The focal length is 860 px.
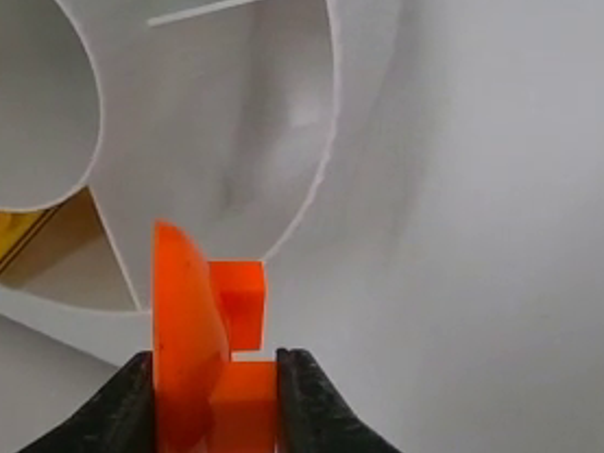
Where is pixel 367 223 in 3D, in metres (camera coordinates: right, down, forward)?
(0.023, -0.001, 0.303)

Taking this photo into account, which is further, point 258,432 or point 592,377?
point 592,377

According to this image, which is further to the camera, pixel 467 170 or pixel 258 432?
pixel 467 170

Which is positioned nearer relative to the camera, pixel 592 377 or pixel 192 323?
pixel 192 323

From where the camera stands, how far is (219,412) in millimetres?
130

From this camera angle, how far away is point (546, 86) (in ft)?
0.866

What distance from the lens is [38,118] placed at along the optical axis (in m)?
0.220

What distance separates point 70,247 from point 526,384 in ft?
0.566

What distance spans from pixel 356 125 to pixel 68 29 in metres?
0.092

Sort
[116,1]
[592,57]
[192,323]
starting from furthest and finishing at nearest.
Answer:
[592,57] > [116,1] > [192,323]

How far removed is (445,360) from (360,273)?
0.152 ft

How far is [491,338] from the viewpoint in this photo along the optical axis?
30.9 centimetres

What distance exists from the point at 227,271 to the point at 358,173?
0.514ft

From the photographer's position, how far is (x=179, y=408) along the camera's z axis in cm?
12.7

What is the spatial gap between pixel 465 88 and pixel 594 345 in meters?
0.101

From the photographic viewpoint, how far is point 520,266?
29.3 centimetres

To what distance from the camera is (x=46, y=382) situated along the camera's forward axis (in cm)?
36.7

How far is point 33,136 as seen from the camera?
21.4 cm

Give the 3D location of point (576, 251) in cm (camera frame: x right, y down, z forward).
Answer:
(9.0, 0.9, 28.5)

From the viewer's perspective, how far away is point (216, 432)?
0.131m

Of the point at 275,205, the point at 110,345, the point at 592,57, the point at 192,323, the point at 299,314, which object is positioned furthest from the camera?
the point at 110,345

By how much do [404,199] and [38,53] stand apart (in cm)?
13.0

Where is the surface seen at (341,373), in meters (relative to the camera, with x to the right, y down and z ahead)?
(0.015, 0.058, 0.337)
